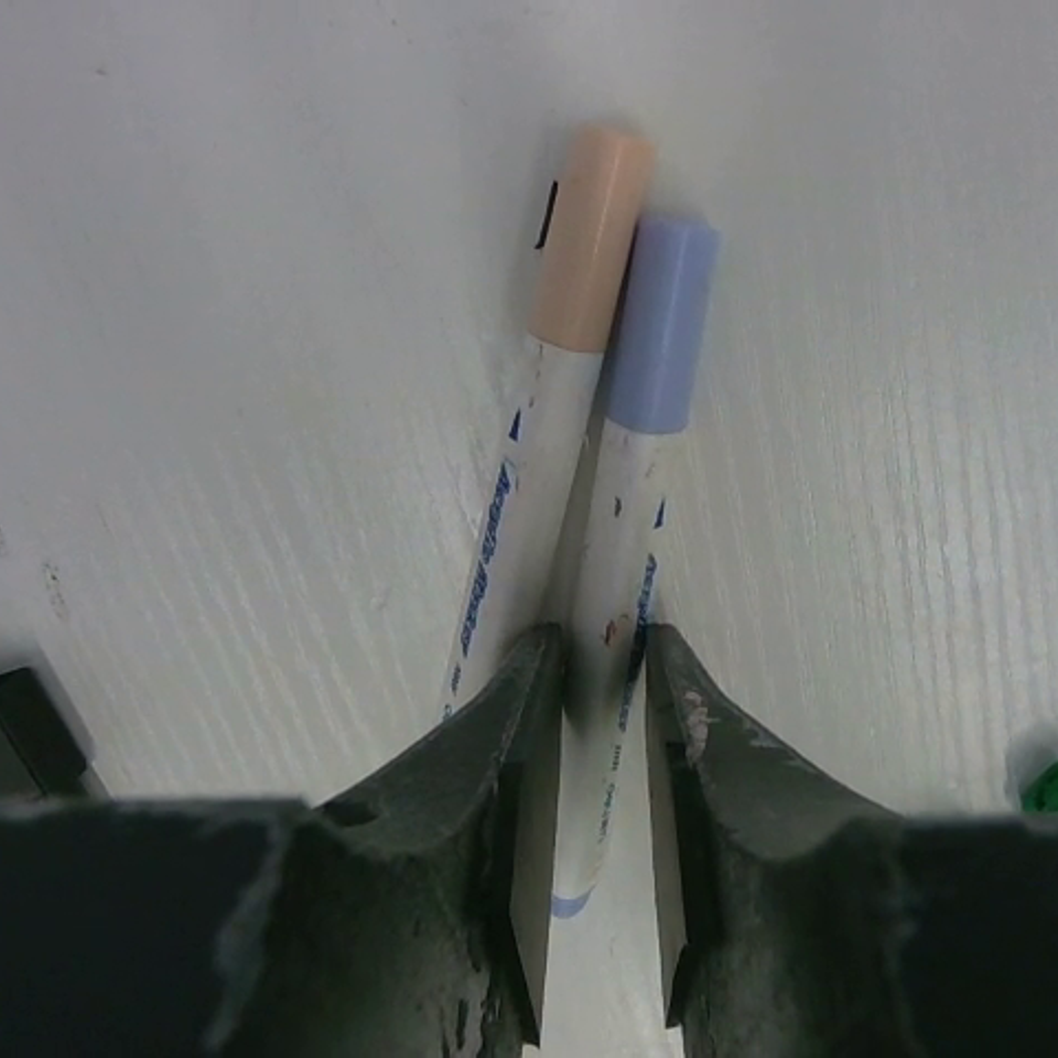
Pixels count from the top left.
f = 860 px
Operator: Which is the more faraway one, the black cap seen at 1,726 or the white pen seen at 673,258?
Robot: black cap
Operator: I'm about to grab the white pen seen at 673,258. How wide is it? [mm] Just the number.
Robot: 13
